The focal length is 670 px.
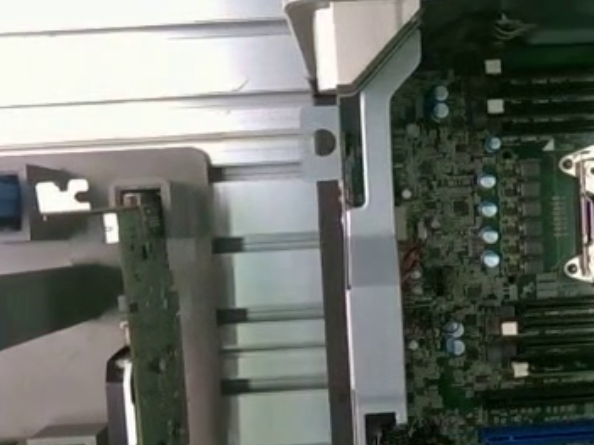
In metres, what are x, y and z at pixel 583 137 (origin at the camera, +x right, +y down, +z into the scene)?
(0.152, -0.045, 0.339)

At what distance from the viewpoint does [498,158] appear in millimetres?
344

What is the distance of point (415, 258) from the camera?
347mm

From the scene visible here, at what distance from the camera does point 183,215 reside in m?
0.35

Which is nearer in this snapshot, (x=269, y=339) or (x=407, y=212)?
(x=407, y=212)

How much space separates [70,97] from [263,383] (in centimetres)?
19.1

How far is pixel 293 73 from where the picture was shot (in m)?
0.38

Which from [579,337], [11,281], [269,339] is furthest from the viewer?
[269,339]

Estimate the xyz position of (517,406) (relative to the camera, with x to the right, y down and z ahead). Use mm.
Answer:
(117, 98, 340)

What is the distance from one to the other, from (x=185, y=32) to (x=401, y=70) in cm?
19.6

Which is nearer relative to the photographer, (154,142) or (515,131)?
(515,131)

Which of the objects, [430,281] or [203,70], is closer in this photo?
[430,281]

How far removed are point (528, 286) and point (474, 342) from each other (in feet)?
0.14

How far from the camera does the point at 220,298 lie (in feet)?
1.25

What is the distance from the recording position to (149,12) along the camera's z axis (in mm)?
383

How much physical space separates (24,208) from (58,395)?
0.11 m

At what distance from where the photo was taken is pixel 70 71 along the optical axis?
388 mm

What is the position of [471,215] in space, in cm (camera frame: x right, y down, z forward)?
(9.2, -0.4, 34.6)

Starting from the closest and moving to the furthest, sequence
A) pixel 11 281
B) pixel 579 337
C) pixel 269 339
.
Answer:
pixel 11 281 → pixel 579 337 → pixel 269 339

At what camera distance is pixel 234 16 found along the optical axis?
0.38 m

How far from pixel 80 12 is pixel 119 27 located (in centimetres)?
2.3

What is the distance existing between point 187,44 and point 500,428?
0.27 metres

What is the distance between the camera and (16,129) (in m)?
0.39
